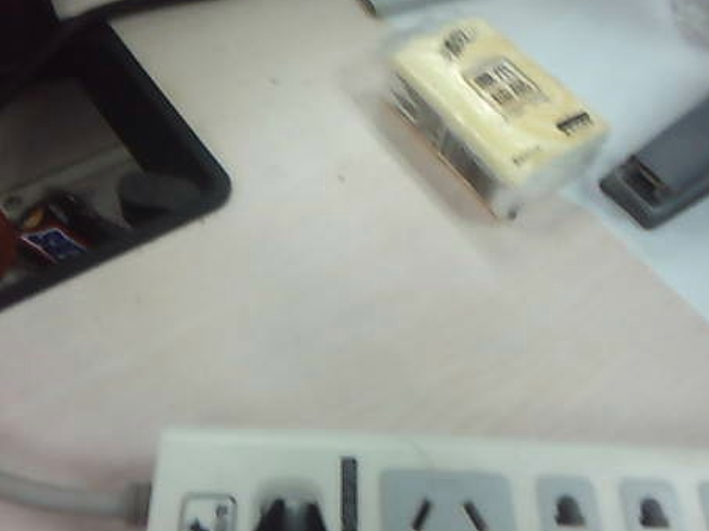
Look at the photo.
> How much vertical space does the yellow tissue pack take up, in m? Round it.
0.03 m
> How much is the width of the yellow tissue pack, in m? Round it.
0.05 m
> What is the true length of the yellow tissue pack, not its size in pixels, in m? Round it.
0.08 m
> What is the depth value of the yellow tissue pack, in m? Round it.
0.27 m
